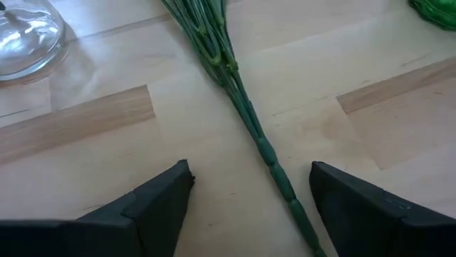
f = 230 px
Query: My fingers vs the green vase: how far apart, left to right?
(A) 11.7 centimetres to the left
(B) 11.7 centimetres to the right
Result: (B)
Query: The green vase relative to the end effector axis, up/down, as seen from the wrist camera?
(A) 7.5 centimetres down
(B) 7.5 centimetres up
Result: (B)
Query: how far do the fingers have to go forward to get to the green vase
(A) 3.5 centimetres
(B) 2.0 centimetres
(C) 6.2 centimetres
(D) 11.0 centimetres
Result: (C)
